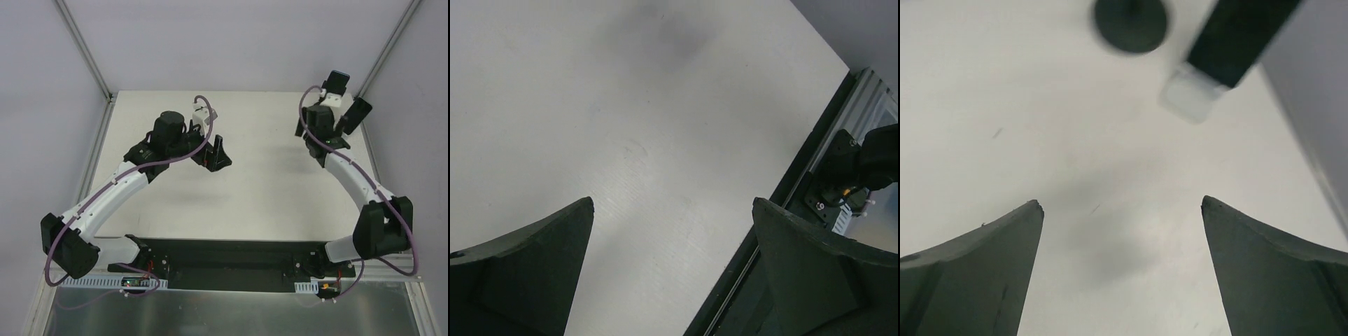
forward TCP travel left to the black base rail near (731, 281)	5.6cm
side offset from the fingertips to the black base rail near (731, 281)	right: 8.8cm
